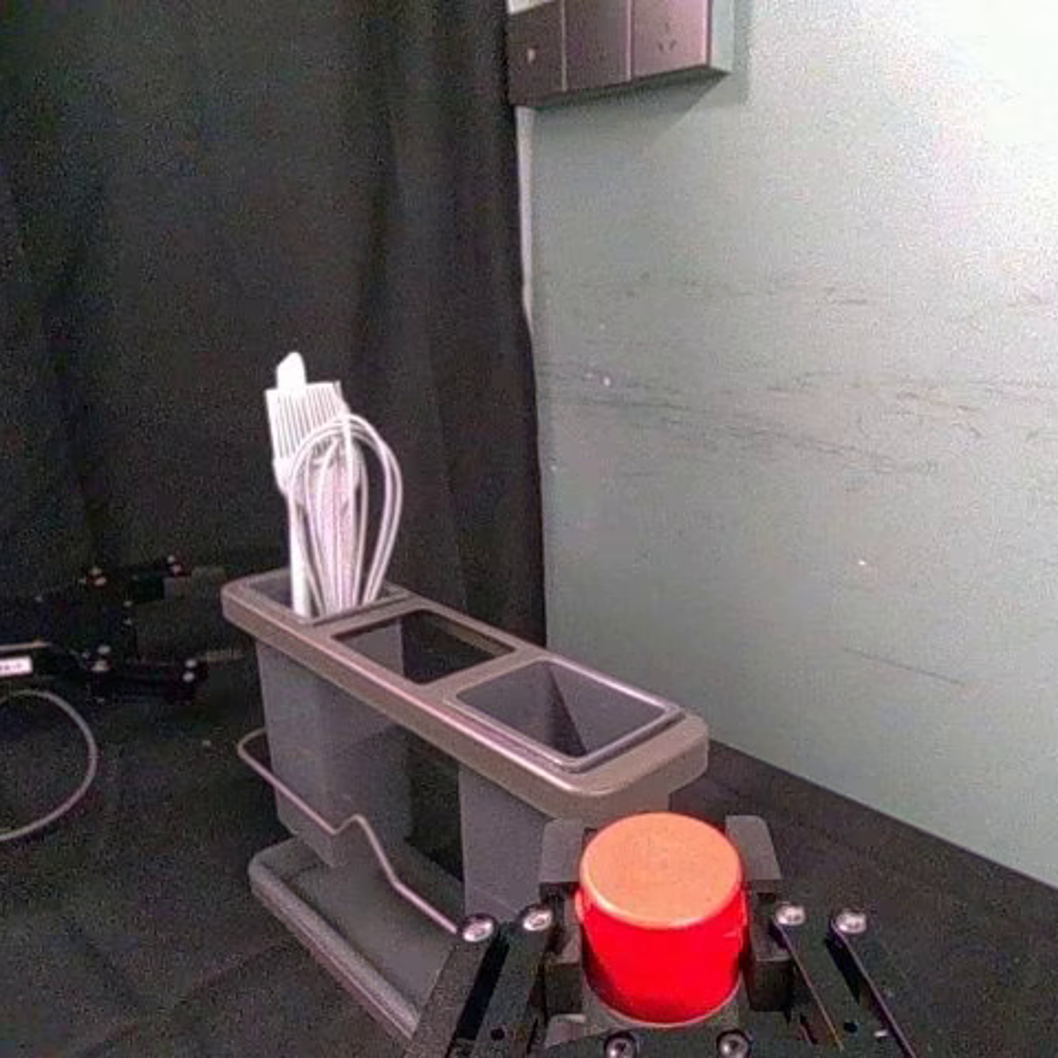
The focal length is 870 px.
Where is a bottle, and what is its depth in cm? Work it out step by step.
Pixel: (662, 913)
Opposite edges: (581, 928), (748, 910)
Span in pixels = sqrt((748 - 581)^2 + (928 - 910)^2) = 168 px
True span: about 2.5 cm
Depth = focal length * true span / span in pixels = 870 * 2.5 / 168 = 12.9 cm
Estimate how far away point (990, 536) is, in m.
0.714
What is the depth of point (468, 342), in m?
0.984
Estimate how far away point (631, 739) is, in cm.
25.9
